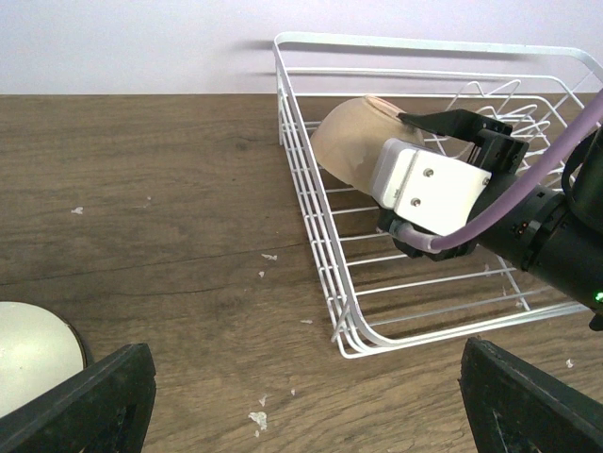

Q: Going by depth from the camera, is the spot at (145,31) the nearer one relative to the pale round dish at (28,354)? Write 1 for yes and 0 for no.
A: 0
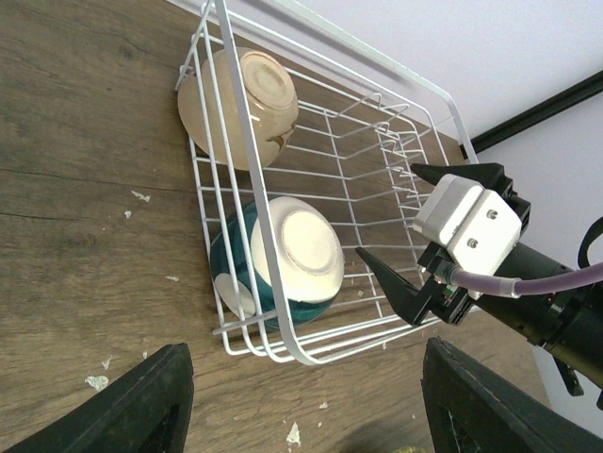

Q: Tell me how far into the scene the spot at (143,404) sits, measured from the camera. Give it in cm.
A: 6.9
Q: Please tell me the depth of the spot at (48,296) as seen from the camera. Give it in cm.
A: 23.1
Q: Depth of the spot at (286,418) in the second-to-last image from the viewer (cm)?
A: 28.3
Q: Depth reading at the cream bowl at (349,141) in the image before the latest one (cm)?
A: 30.6
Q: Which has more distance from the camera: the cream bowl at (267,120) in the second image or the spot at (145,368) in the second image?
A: cream bowl at (267,120) in the second image
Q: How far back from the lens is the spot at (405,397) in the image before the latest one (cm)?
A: 30.7
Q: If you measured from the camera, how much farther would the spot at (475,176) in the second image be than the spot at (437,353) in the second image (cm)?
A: 18.1
